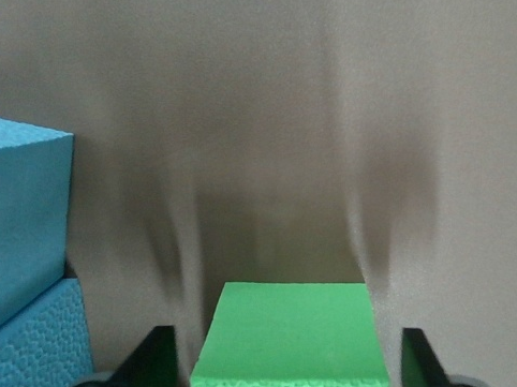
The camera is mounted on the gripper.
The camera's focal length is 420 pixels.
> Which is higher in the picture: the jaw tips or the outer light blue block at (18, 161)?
The outer light blue block at (18, 161).
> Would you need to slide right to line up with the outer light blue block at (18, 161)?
No.
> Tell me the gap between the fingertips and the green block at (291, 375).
Roughly 45 millimeters.
